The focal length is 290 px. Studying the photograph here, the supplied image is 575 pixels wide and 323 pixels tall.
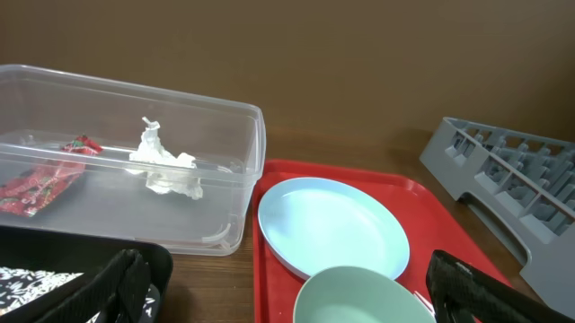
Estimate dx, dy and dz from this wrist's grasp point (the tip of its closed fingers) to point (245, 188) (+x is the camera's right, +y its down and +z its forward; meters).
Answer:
(-0.039, -0.009, 0.178)

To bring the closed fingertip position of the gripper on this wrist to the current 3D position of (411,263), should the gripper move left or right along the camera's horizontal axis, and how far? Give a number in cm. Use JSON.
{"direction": "right", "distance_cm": 15.1}

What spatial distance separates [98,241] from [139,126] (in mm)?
205

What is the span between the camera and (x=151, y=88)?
378mm

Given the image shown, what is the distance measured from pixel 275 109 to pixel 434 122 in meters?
0.362

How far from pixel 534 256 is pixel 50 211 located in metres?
0.570

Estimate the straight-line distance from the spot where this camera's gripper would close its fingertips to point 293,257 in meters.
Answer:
0.234

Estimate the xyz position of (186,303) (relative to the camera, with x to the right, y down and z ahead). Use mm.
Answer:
(-89, 123, 253)

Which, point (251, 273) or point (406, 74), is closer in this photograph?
point (251, 273)

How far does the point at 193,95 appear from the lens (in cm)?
39.1

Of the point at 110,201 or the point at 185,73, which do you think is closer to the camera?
the point at 110,201

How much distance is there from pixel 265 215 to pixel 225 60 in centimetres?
32.5

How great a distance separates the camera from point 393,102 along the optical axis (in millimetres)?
620

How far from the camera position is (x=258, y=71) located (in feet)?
1.827

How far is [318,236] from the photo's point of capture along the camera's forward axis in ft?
1.167

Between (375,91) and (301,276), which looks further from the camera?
(375,91)

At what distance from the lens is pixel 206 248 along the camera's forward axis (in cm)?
30.2

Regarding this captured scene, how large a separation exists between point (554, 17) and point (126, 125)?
2.597 ft

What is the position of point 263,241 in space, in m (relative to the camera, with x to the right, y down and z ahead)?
(-0.028, 0.090, 0.331)

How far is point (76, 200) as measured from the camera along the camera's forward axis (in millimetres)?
315

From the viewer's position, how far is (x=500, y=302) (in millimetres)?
63

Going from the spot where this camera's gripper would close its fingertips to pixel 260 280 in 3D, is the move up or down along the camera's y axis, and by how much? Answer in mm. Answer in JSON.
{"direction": "down", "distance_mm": 82}

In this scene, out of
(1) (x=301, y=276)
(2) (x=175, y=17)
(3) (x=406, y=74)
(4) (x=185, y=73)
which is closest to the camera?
(1) (x=301, y=276)

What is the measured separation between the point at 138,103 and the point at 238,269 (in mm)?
254

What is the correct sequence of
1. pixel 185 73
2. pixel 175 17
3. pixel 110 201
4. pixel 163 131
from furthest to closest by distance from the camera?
pixel 185 73, pixel 175 17, pixel 163 131, pixel 110 201

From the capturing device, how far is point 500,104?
2.129ft

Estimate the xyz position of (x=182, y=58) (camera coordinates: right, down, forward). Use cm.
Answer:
(-19.3, -19.0, 53.0)
